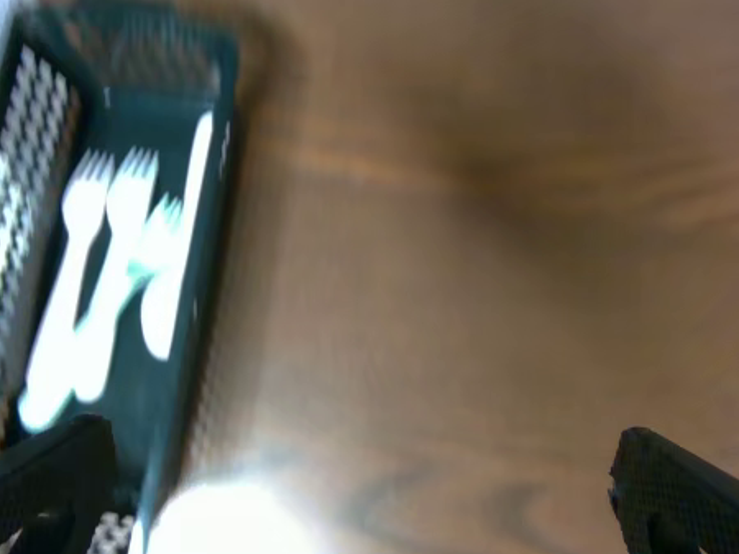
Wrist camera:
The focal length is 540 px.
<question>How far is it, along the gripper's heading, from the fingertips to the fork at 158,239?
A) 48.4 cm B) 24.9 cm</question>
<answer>B</answer>
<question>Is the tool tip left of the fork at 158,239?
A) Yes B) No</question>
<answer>B</answer>
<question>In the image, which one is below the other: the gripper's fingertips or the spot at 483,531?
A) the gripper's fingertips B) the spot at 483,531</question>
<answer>B</answer>
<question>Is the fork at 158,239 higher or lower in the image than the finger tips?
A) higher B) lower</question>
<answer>A</answer>
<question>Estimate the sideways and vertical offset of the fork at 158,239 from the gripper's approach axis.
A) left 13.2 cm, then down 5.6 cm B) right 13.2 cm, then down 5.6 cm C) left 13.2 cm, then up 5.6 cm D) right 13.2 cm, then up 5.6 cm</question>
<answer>A</answer>
